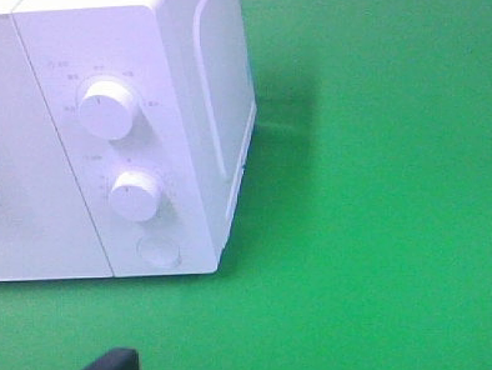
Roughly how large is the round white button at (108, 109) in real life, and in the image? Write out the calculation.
Real size ≈ 4.0 cm
Opposite edges: (95, 135), (121, 84)
Apparent size = sqrt((121 - 95)^2 + (135 - 84)^2) = 57 px
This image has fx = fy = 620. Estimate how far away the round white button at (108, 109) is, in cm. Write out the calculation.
Depth = focal length * real size / apparent size = 620 * 4.0 / 57 = 43.5 cm
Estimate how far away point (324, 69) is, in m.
0.85
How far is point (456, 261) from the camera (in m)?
0.56
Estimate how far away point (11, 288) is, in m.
0.56
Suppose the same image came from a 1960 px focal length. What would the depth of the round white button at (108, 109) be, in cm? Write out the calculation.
Depth = focal length * real size / apparent size = 1960 * 4.0 / 57 = 137.5 cm
